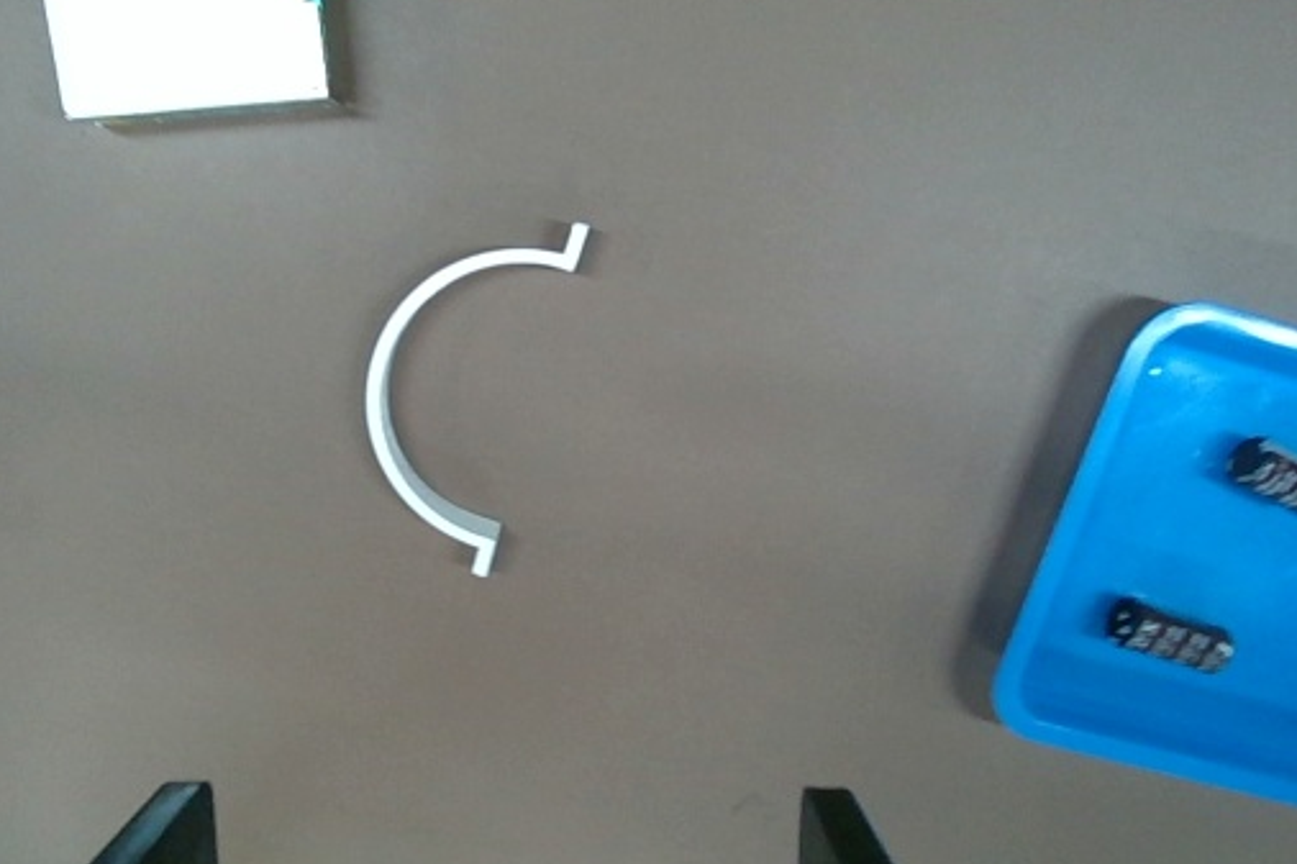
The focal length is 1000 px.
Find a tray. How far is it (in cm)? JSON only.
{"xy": [1157, 529], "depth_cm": 58.1}
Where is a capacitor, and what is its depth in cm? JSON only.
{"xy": [1144, 631], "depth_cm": 56.4}
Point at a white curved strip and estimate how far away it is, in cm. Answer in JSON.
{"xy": [426, 503], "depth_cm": 54.7}
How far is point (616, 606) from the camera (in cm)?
58.8
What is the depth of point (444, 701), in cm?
60.0
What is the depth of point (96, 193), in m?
0.527
